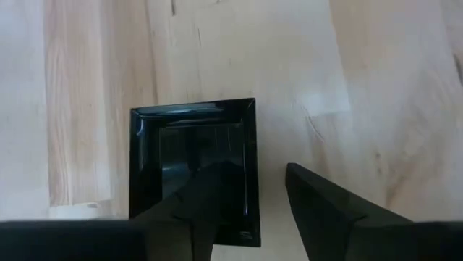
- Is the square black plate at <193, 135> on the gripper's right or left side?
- Left.
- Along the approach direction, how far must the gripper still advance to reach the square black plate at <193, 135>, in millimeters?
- Around 7 mm.
